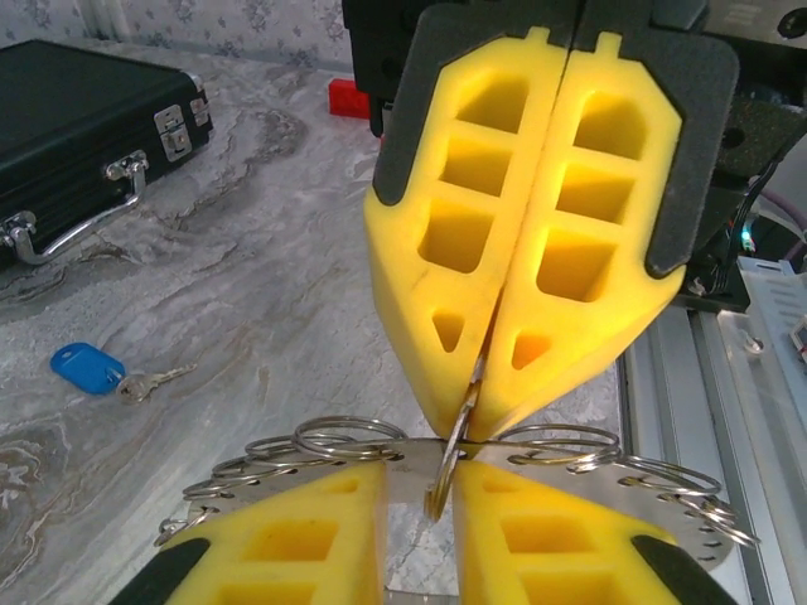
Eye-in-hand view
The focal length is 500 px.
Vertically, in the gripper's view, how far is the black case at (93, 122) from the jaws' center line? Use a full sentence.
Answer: In the tool frame, the up-or-down offset from the tool line to the black case is 38 millimeters up.
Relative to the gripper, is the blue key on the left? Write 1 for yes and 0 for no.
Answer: 1
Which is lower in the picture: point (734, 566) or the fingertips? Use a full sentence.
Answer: Point (734, 566) is lower in the picture.
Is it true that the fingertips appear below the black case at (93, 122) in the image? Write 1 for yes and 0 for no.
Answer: 1.
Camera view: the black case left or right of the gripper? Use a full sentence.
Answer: With the gripper as reference, the black case sits to the left.
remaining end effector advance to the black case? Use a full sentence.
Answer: Along the tool axis, the black case sits beyond the tool tip by 297 millimeters.
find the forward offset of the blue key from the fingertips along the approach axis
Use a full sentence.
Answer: The forward distance from the fingertips along the tool axis to the blue key is 159 millimeters.
